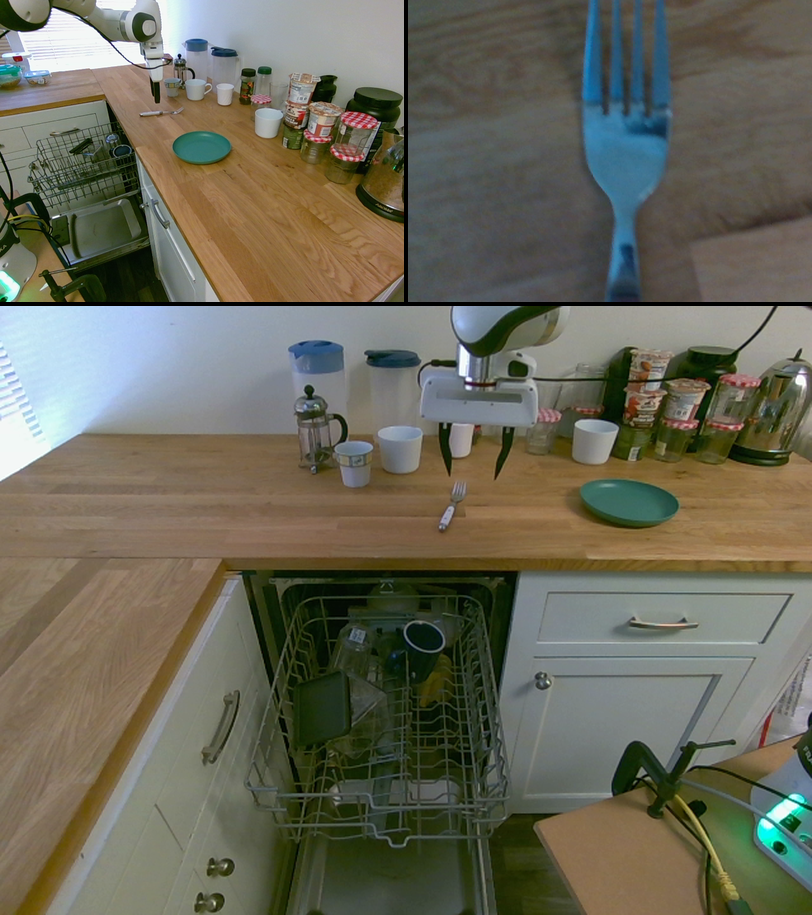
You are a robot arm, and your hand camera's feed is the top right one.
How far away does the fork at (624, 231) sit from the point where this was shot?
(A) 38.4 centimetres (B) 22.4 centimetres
B
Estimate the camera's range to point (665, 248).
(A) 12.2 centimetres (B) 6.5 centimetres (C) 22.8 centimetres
C
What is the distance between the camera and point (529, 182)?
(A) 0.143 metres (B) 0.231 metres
B
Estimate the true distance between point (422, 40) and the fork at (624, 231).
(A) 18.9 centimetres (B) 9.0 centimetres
B
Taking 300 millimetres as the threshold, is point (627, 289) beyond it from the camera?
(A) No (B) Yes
A
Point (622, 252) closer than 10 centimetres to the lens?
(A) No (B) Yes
A
